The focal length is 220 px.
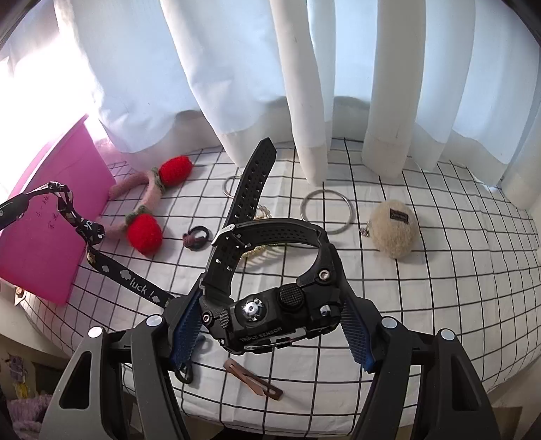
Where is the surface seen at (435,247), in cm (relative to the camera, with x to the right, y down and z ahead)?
(22.7, 3.6, 23.4)

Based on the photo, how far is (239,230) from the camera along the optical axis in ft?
0.366

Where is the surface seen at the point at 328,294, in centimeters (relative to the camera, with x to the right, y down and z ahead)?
(2.0, 2.5, 7.0)

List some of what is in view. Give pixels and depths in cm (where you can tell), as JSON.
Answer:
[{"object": "dark hair tie", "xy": [196, 236]}, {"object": "large metal hoop", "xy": [327, 211]}, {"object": "black watch", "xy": [270, 315], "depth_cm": 6.3}, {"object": "beige fluffy pompom", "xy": [394, 231], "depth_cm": 21.6}, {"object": "brown hair clip", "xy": [253, 379], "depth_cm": 17.7}, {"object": "black strap", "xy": [113, 271], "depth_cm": 17.1}]

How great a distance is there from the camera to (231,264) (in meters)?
0.114

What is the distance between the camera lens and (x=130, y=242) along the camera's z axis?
271 millimetres

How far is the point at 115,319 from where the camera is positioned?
0.227 meters

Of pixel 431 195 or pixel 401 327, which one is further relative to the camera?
pixel 431 195

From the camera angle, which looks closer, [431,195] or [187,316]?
[187,316]

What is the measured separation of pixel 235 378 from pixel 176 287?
0.134 meters

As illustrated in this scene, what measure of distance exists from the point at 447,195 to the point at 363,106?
0.699 feet

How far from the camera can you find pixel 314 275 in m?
0.073

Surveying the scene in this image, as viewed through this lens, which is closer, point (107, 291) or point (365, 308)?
point (365, 308)

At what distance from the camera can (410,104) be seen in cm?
20.8

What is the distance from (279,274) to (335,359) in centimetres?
11.7

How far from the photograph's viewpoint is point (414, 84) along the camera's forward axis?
0.186 metres

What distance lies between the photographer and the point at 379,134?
26.2 cm

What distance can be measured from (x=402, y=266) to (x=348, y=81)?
0.298 metres
